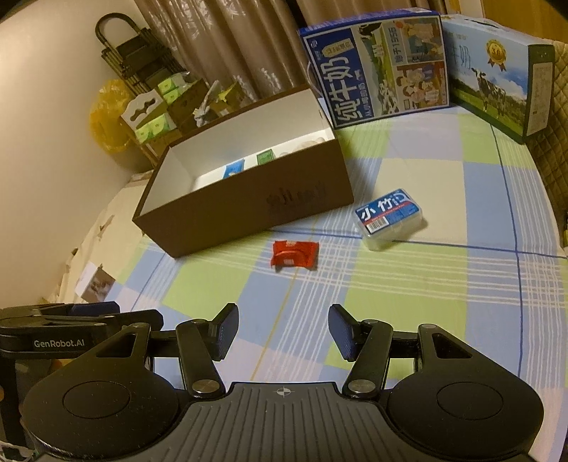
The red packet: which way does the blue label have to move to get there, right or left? left
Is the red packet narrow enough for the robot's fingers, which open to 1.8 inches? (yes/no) yes
